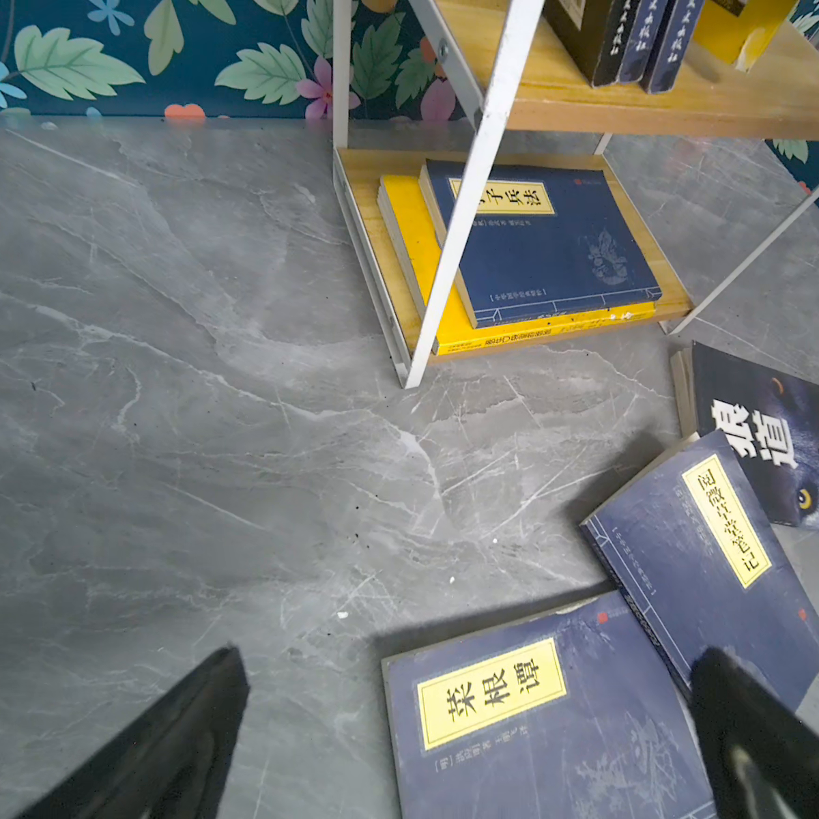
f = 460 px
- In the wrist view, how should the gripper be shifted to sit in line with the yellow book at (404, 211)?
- left: 5.4 centimetres and up: 5.8 centimetres
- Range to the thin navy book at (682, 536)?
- 34.0 centimetres
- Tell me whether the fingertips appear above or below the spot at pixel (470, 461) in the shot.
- below
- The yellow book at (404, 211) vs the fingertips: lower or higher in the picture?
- higher
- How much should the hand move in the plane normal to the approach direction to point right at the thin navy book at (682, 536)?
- right: 15.3 centimetres and down: 14.3 centimetres
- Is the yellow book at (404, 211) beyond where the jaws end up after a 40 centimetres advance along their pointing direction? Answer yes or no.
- no
